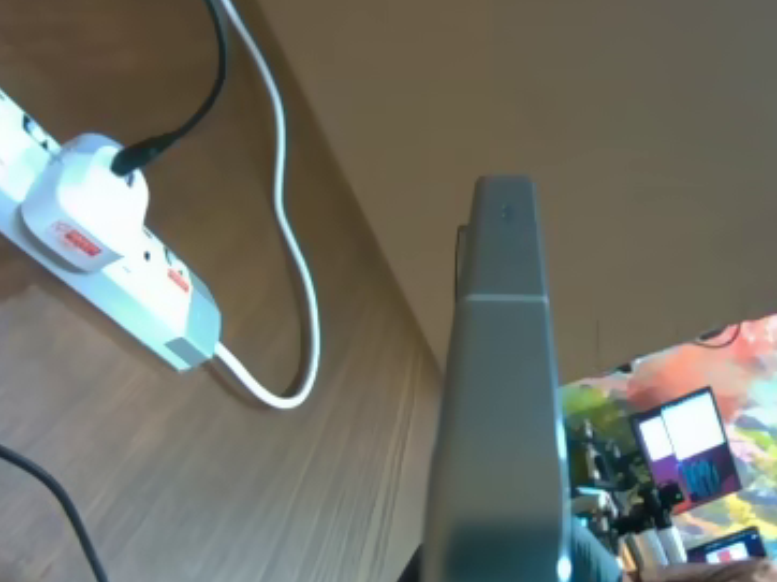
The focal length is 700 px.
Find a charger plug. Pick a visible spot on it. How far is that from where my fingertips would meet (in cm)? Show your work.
Where the fingertips would meet: at (483, 576), depth ≈ 9.5 cm
Charger plug: at (86, 202), depth ≈ 33.8 cm
Ahead = object depth − fingertip depth = 33.8 − 9.5 = 24.3 cm
Right of the fingertips ≈ -19.6 cm
Down from the fingertips ≈ -9.6 cm
Straight-line distance = √(ahead² + right² + down²) = √(24.3² + (-19.6)² + (-9.6)²) = 32.7 cm
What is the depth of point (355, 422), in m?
0.686
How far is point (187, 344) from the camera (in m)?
0.432
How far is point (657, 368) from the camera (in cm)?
276.9
